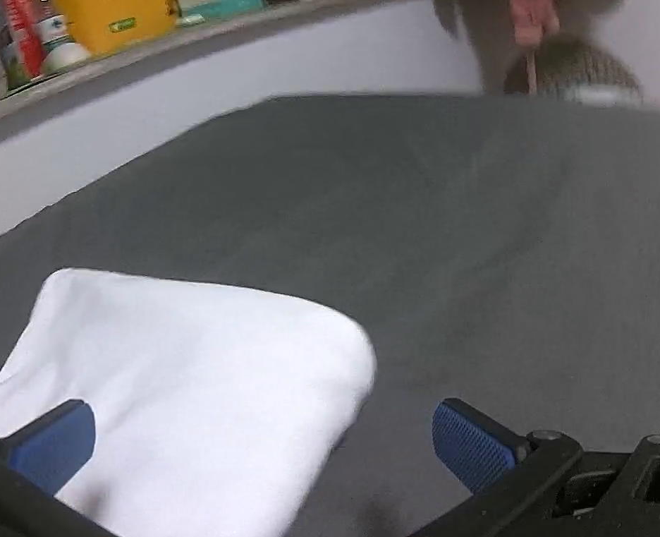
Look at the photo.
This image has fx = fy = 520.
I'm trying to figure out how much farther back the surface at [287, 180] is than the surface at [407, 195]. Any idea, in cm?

approx. 7.2 cm

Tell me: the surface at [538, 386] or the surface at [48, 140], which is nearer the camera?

the surface at [538, 386]

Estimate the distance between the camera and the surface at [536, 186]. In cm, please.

approx. 39.1 cm

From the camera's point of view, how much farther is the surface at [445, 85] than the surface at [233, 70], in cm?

approx. 60.0 cm

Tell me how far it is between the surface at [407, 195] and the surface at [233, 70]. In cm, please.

approx. 51.9 cm

